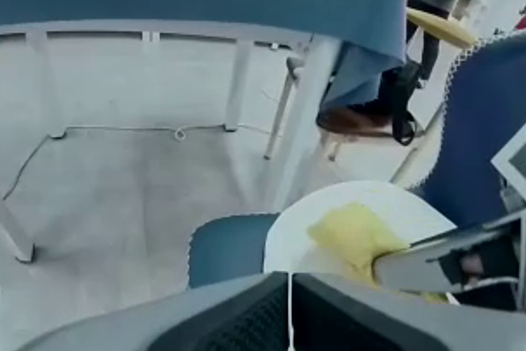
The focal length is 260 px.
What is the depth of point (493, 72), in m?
0.292
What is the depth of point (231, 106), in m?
1.077
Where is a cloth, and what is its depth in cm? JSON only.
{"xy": [349, 230], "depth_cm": 21.7}
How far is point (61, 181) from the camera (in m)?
0.700
